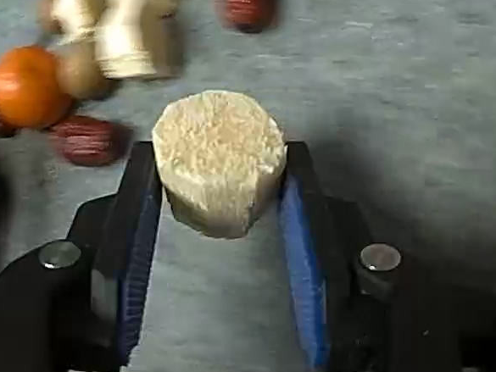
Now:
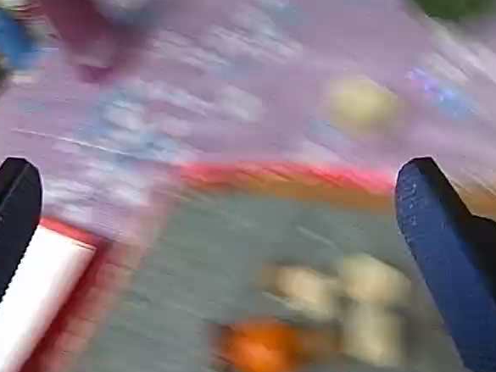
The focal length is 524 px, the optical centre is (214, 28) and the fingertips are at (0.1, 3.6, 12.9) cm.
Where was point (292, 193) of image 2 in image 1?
out of view
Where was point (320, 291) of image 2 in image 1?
[77, 4]
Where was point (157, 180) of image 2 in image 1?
out of view
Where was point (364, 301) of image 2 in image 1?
[120, 0]
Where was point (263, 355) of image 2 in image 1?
[3, 86]
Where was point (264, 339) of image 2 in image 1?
[4, 70]
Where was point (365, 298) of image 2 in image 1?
out of view
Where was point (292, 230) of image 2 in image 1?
out of view
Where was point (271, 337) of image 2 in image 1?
[11, 65]
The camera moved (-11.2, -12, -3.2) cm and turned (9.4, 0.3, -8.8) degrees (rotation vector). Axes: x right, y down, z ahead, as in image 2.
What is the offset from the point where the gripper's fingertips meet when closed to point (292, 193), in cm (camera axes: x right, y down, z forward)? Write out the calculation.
Same point in image 1: out of view, so can't triangulate
Depth by eye ≈ 30.8 cm
Right of the camera ≈ 4.8 cm
Down from the camera ≈ 10.2 cm
From the fingertips = (right, down, depth) - fingertips = (4.8, 10.2, 30.8) - (0.1, 3.6, 12.9) = (4.7, 6.6, 17.9) cm
Between the fingers? no
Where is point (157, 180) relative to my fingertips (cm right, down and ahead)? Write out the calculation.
Same point in image 1: out of view, so can't triangulate
Depth by eye ≈ 37.6 cm
Right of the camera ≈ -4.3 cm
Down from the camera ≈ 11.3 cm
From the fingertips = (right, down, depth) - fingertips = (-4.3, 11.3, 37.6) - (0.1, 3.6, 12.9) = (-4.4, 7.7, 24.7) cm
Between the fingers? no
